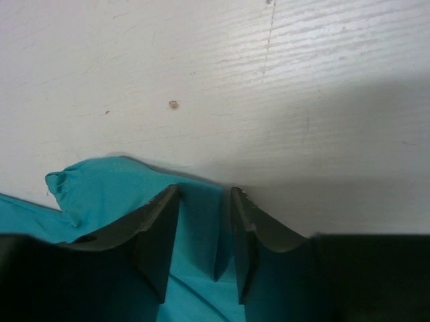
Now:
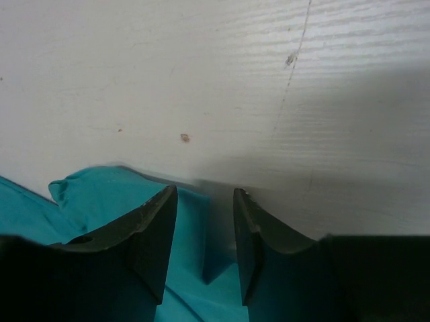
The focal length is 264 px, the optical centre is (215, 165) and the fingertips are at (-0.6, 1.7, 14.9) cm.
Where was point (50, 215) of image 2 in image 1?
[42, 219]
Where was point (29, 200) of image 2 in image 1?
[21, 209]
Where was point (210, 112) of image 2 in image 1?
[196, 71]
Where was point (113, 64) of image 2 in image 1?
[94, 42]
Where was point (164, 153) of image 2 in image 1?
[154, 126]
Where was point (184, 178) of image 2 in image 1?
[180, 152]
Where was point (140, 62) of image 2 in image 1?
[121, 34]
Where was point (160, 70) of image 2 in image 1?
[141, 38]
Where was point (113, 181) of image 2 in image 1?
[110, 171]
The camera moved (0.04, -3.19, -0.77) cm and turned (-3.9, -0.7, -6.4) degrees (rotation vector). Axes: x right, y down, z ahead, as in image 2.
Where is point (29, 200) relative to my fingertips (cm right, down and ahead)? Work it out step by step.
Same point in image 1: (21, 209)
Lens distortion: small
Corrected for the turn = (21, 209) rotated by (3.9, 0.7, 6.4) degrees = (24, 169)
Parallax in y = 169 − 200 = -31 px
Pixels from centre = 169 − 165 = 4 px
Depth = (focal length × move down − pixels from centre × move ahead) / parallax = (264 × (-3.19) − 4 × (-0.77)) / (-31) = (-842.16 − (-3.08)) / (-31) = -839.08 / (-31) = 27.1 cm
Right of the camera ≈ -19.3 cm
Down from the camera ≈ 3.7 cm
Offset = (right, down, depth) − fingertips = (-19.3, 3.7, 27.1) − (-0.6, 1.7, 14.9) = (-18.7, 2.0, 12.2) cm
Is that point where the fingertips would close? no
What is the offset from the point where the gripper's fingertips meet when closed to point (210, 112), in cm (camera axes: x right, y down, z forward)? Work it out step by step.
Same point in image 1: (196, 71)
Lens distortion: small
Corrected for the turn = (196, 71) rotated by (3.9, 0.7, 6.4) degrees = (211, 49)
Parallax in y = 49 − 112 = -63 px
Pixels from centre = 49 − 165 = -116 px
Depth = (focal length × move down − pixels from centre × move ahead) / parallax = (264 × (-3.19) − (-116) × (-0.77)) / (-63) = (-842.16 − 89.32) / (-63) = -931.48 / (-63) = 14.8 cm
Right of the camera = (x − centre x) × depth / focal length = (210 − 215) × 14.8 / 264 = -0.3 cm
Down from the camera = (y − centre y) × depth / focal length = (112 − 165) × 14.8 / 264 = -3.0 cm
Offset = (right, down, depth) − fingertips = (-0.3, -3.0, 14.8) − (-0.6, 1.7, 14.9) = (0.3, -4.7, -0.1) cm
Is that point where the fingertips would close? no
